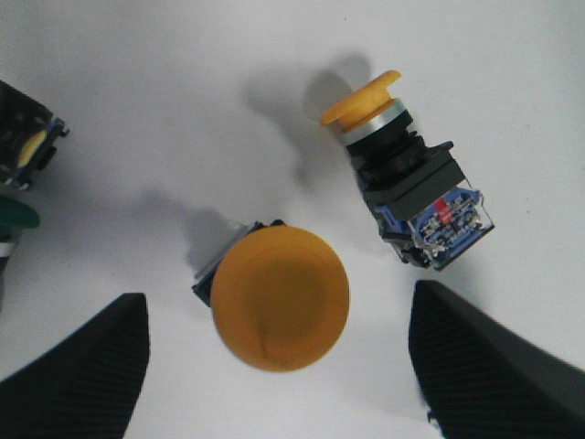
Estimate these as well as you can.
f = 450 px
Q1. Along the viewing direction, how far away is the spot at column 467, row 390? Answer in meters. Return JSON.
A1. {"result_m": 0.083}

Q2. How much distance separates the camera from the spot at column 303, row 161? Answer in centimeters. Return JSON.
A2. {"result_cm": 21.4}

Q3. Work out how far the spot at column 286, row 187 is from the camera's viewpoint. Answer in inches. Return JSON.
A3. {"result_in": 8.4}

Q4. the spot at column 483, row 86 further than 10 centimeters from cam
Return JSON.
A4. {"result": true}

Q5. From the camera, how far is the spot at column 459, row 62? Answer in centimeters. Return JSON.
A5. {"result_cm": 23.4}

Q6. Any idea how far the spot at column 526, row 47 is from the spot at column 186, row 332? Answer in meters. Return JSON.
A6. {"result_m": 0.228}

